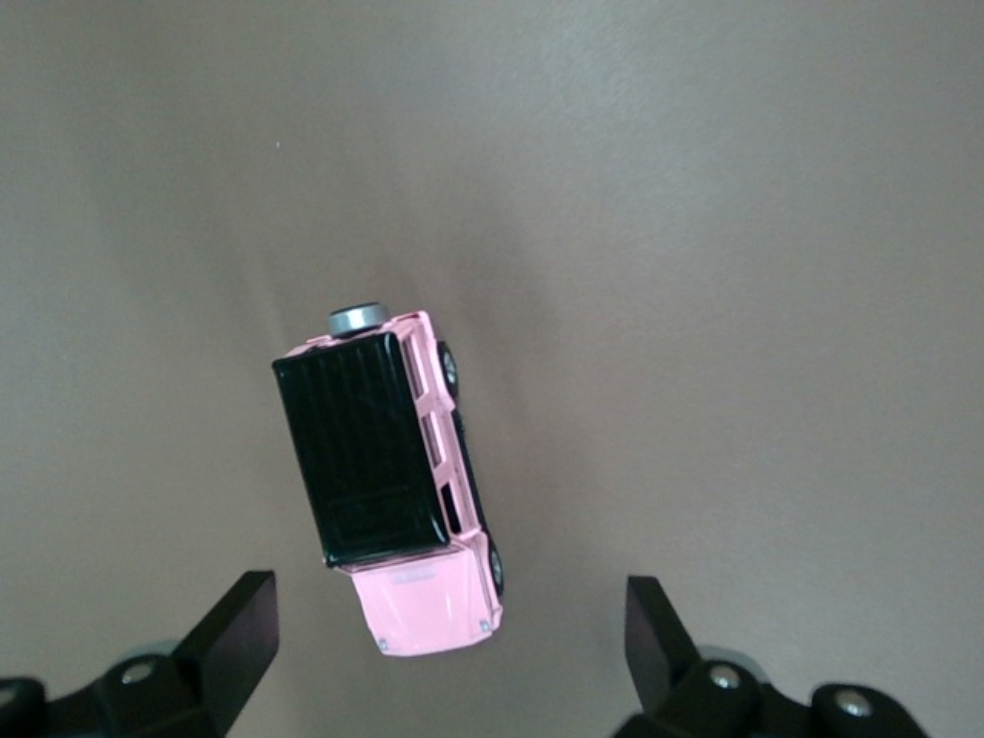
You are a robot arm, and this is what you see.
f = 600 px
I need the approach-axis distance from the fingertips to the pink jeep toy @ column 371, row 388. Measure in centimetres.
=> 1.5 centimetres.
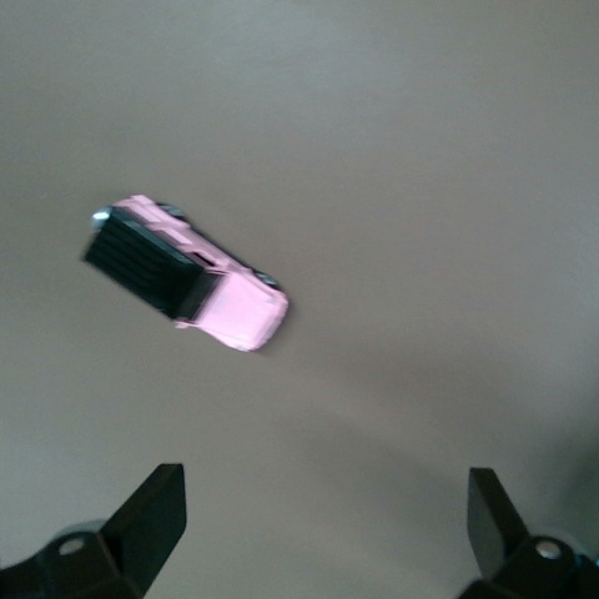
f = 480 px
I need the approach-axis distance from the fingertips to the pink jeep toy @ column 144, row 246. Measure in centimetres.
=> 13.0 centimetres.
